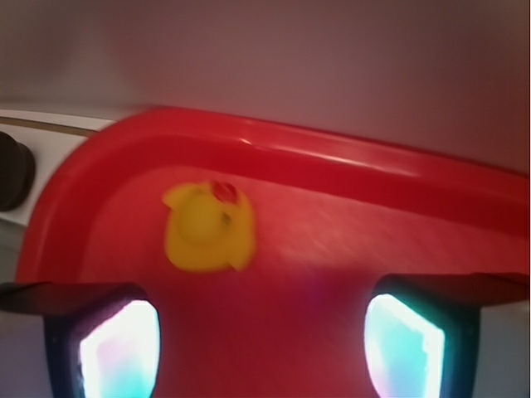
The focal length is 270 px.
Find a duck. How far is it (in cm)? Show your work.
Pixel: (208, 228)
Edges: (166, 227), (254, 224)
Apparent span = √((254 - 166)² + (227 - 224)²) = 88 px
Real span ≈ 3.7 cm
Distance from the camera = focal length × real span / apparent span = 270 × 3.7 / 88 = 11.4 cm
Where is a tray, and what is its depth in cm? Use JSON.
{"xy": [348, 166], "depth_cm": 10.6}
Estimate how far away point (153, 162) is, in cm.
12.3
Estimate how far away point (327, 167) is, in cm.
10.9
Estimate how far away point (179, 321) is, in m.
0.112
